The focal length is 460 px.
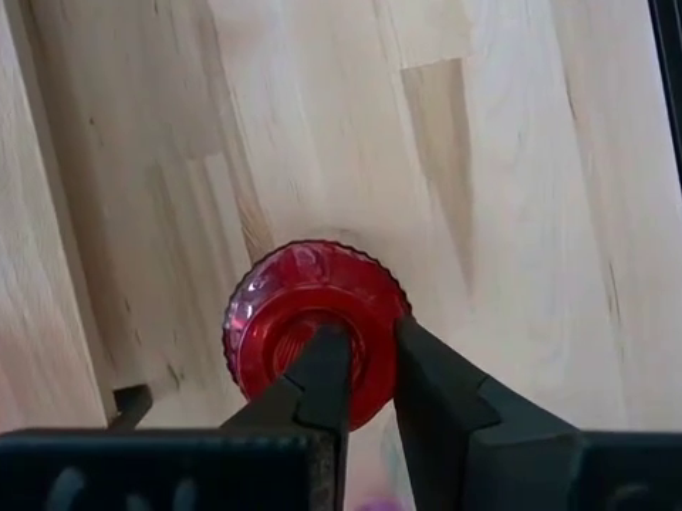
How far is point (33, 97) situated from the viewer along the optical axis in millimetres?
177

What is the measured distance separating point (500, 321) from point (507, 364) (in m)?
0.02

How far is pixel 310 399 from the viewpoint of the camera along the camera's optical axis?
0.07 meters

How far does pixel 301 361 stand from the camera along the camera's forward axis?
8.0 centimetres

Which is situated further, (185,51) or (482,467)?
(185,51)

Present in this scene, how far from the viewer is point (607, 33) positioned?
23.6 centimetres

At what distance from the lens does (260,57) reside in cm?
22.2

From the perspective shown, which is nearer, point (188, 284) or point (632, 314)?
point (188, 284)

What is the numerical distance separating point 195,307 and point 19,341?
74mm

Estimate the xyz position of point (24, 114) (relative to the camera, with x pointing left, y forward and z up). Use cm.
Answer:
(12.2, 17.4, 5.4)

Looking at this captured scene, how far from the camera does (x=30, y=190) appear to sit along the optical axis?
0.17 m

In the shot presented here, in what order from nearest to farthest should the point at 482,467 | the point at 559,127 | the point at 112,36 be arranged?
the point at 482,467 → the point at 112,36 → the point at 559,127

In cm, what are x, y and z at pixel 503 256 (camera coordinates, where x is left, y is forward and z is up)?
(-8.4, 23.9, 0.0)

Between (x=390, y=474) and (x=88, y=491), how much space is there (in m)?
0.23

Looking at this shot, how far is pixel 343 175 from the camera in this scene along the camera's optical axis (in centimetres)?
22.9

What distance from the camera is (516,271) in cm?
24.0

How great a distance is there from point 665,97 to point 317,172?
0.611ft

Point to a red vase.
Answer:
(313, 330)
